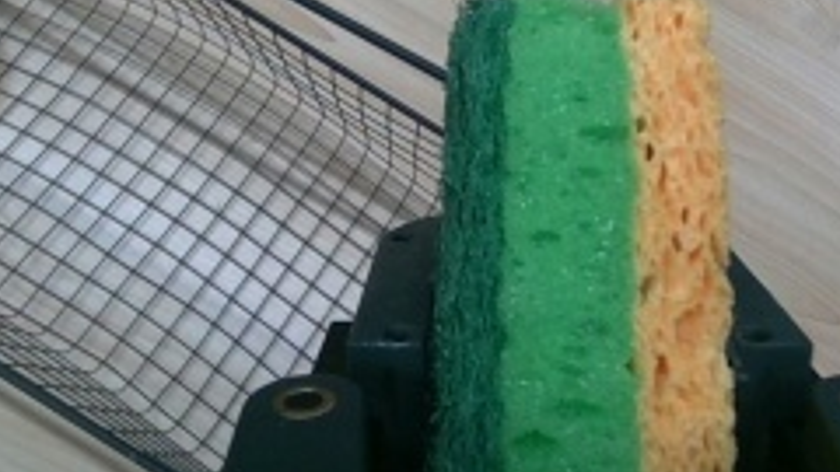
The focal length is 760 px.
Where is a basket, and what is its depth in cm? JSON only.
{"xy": [124, 236], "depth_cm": 31.6}
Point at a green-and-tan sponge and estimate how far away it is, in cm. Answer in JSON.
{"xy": [582, 466], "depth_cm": 6.4}
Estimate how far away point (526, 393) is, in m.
0.065
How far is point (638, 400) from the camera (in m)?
0.066
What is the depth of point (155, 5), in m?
0.354
